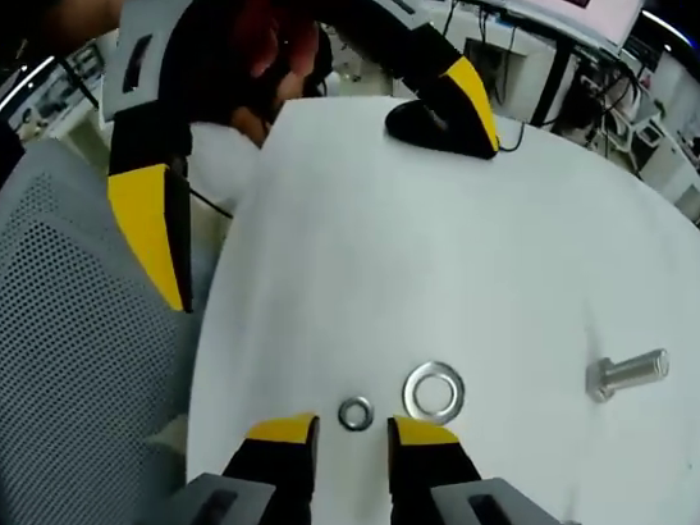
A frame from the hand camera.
[request] Pick the farther one: the large washer at x=434, y=389 or the black mouse.
[reply] The black mouse
[request] Looking at the small washer at x=357, y=414, how wide is it? Measure in centimeters.
[reply] 1.9 cm
[request] If you measured straight from the black mouse at x=434, y=122 to the small washer at x=357, y=414 with a ruler, what would you get? Measure in centimeters.
[reply] 23.9 cm
[request] How far back from the lens is the small washer at x=357, y=414? Measure in centimeters.
[reply] 13.7 cm
